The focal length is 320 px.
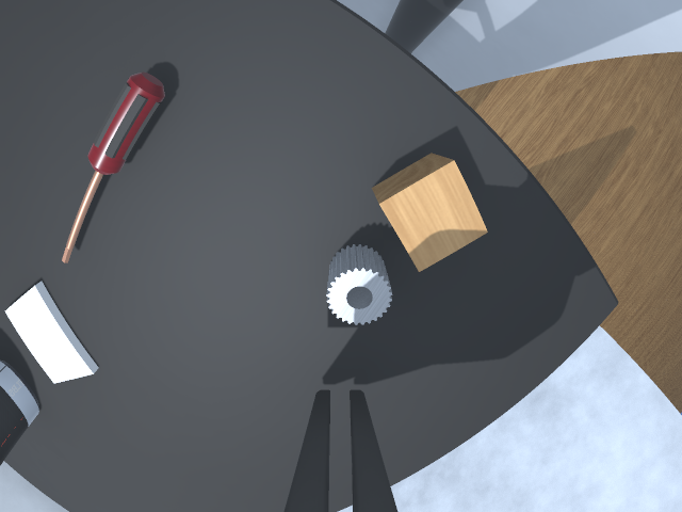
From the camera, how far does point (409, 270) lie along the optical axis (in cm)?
12.4

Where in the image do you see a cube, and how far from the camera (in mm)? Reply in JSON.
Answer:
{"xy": [431, 209], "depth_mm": 89}

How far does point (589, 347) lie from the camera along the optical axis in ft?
1.114

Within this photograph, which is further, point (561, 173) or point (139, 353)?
point (561, 173)

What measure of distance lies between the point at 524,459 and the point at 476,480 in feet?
0.266

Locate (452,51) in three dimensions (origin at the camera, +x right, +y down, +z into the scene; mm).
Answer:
(253, -463, 598)

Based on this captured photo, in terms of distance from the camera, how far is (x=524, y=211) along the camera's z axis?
0.114 metres

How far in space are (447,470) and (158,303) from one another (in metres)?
0.494

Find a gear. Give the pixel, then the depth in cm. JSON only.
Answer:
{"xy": [357, 275], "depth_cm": 10.1}

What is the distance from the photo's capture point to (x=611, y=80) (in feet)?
2.655

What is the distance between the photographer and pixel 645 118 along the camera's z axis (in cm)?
84.8

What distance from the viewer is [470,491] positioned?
13.83 inches

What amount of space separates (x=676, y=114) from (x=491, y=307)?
1807 millimetres

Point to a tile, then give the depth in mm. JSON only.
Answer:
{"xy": [49, 336], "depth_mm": 138}

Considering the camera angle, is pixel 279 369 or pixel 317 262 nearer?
pixel 317 262

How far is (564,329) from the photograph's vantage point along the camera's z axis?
13.7 cm

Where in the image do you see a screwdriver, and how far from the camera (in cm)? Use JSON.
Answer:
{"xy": [118, 138], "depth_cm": 8.9}

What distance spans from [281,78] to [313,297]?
0.084 m

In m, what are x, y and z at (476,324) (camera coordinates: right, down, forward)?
(0.062, 0.031, 0.135)

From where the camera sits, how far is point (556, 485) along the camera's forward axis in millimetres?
255

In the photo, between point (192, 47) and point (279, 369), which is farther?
point (279, 369)
